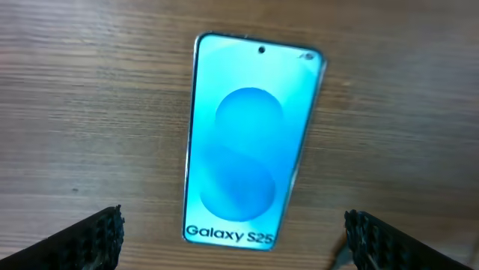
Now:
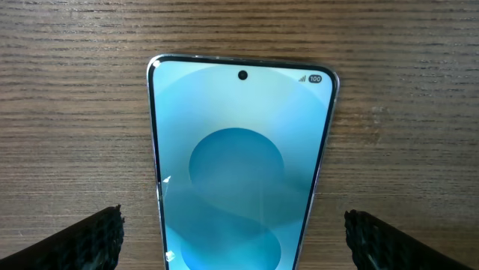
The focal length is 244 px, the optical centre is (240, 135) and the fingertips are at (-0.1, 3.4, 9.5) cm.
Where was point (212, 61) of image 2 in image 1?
[242, 38]
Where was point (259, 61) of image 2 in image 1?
[274, 40]
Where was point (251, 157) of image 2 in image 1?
[261, 110]
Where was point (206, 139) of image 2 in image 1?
[230, 95]
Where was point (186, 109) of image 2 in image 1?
[220, 71]
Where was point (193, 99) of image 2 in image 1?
[226, 64]
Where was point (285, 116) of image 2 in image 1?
[287, 82]
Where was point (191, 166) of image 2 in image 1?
[217, 115]
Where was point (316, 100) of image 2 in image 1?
[308, 72]
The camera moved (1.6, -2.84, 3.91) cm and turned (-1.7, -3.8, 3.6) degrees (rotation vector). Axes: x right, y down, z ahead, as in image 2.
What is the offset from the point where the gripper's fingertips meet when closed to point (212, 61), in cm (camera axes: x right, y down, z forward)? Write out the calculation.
Same point in image 1: (242, 38)
Lens distortion: small
Without the rotation = (242, 38) rotated by (1.7, 3.8, -3.6) degrees = (252, 29)
Parallax in x = 252 - 212 = 40 px
Pixels from centre = 252 - 240 = 12 px
Depth = (focal length * move right - pixels from centre * move ahead) / parallax = (244 * 1.6 - 12 * 3.91) / 40 = (390.4 - 46.92) / 40 = 343.48 / 40 = 8.6 cm
Right of the camera = (x - centre x) * depth / focal length = (212 - 240) * 8.6 / 244 = -1.0 cm
Down from the camera = (y - centre y) * depth / focal length = (61 - 135) * 8.6 / 244 = -2.6 cm
Offset = (right, down, depth) - fingertips = (-1.0, -2.6, 8.6) - (-0.1, 3.4, 9.5) = (-0.9, -6.0, -0.9) cm
Between the fingers? no
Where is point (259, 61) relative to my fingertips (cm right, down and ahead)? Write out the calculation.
Same point in image 1: (274, 40)
Lens distortion: small
Without the rotation = (274, 40) rotated by (1.7, 3.8, -3.6) degrees = (285, 28)
Parallax in y = 28 - 61 = -33 px
Pixels from centre = 28 - 135 = -107 px
Depth = (focal length * move down - pixels from centre * move ahead) / parallax = (244 * (-2.84) - (-107) * 3.91) / (-33) = (-692.96 - (-418.37)) / (-33) = -274.59 / (-33) = 8.3 cm
Right of the camera = (x - centre x) * depth / focal length = (259 - 240) * 8.3 / 244 = 0.6 cm
Down from the camera = (y - centre y) * depth / focal length = (61 - 135) * 8.3 / 244 = -2.5 cm
Offset = (right, down, depth) - fingertips = (0.6, -2.5, 8.3) - (-0.1, 3.4, 9.5) = (0.7, -5.9, -1.2) cm
Between the fingers? no
